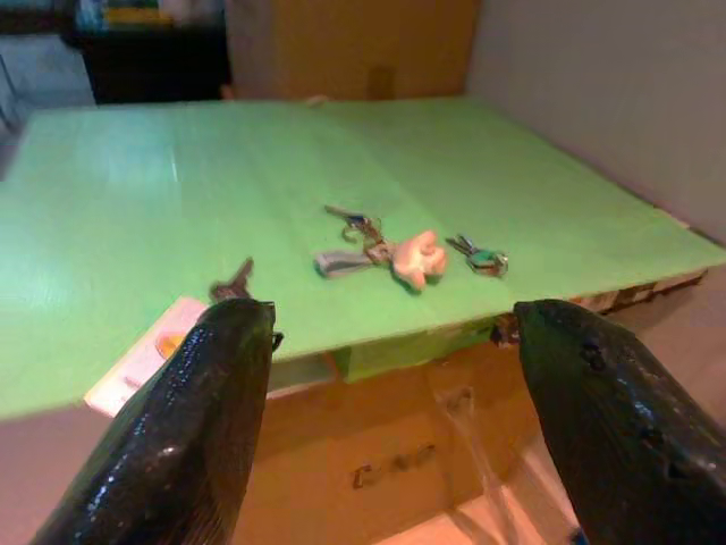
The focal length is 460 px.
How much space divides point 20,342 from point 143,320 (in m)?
0.07

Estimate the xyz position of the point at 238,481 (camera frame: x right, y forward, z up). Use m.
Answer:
(-0.021, 0.074, -0.035)

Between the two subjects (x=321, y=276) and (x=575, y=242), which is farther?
(x=575, y=242)

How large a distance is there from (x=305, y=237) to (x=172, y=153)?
0.701ft

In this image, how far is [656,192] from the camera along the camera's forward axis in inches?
19.90

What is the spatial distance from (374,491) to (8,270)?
17.61 inches

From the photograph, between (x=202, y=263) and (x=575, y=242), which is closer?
(x=202, y=263)

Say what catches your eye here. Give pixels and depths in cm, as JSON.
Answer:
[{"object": "card", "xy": [153, 353], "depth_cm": 26.2}]

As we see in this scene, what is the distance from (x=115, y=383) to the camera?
9.63 inches

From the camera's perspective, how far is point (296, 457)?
43.3 centimetres

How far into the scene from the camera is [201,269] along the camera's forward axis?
0.33m

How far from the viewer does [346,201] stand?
0.43m

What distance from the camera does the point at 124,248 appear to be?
342 millimetres

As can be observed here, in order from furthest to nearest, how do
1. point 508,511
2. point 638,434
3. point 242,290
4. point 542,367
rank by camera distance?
1. point 508,511
2. point 242,290
3. point 542,367
4. point 638,434

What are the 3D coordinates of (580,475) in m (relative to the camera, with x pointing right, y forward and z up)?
(0.035, 0.074, -0.034)

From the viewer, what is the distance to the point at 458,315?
318 millimetres

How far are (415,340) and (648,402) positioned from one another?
0.820ft

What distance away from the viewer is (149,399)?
0.06 m
